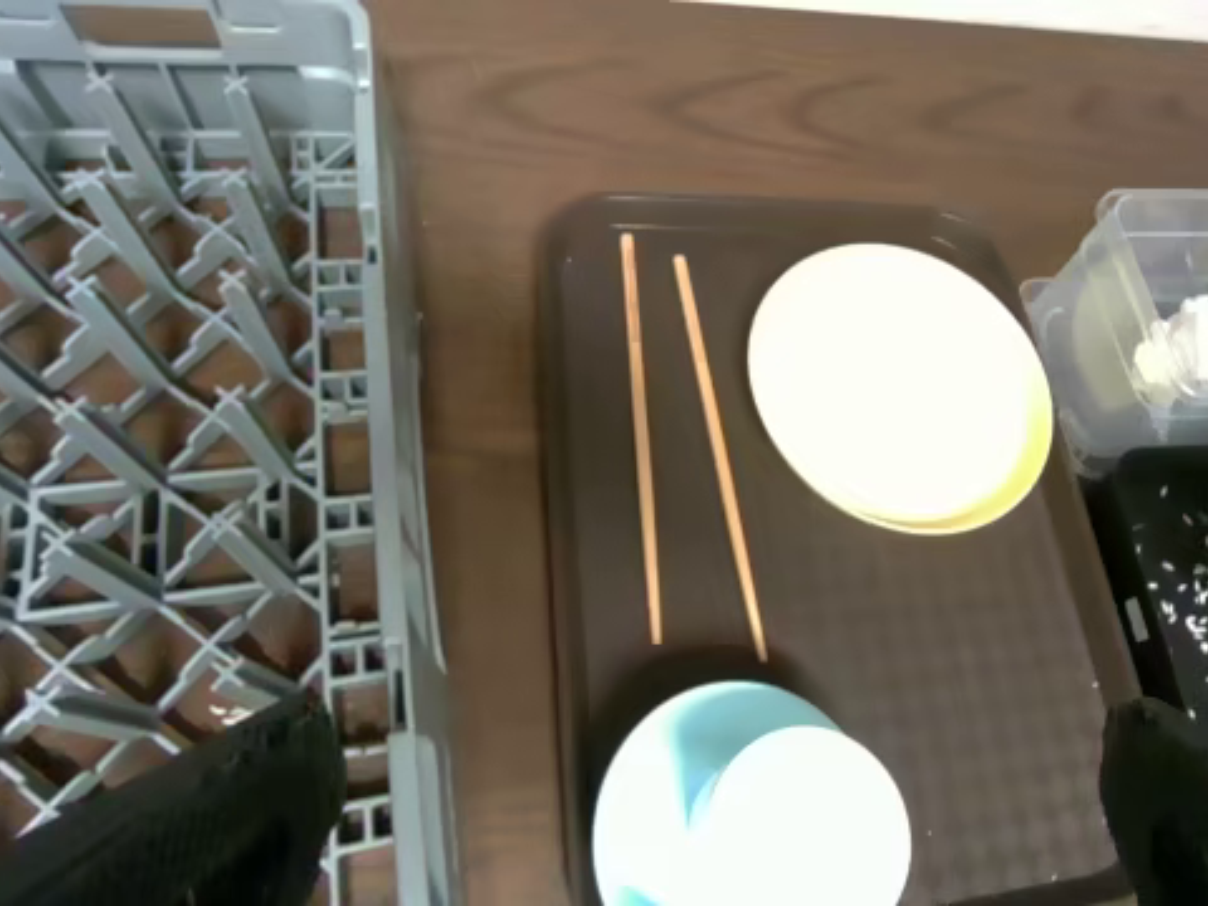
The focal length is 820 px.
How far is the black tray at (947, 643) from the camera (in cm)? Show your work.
True size ≈ 30.2 cm
Edge pixels: (552, 554), (1093, 546)
Size in pixels = √((1093 - 552)² + (554 - 546)²) = 541 px
Distance from the camera = focal length × true size / size in pixels = 820 × 30.2 / 541 = 45.8 cm
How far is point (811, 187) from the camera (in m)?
0.539
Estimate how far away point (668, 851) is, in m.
0.324
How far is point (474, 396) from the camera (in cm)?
43.1
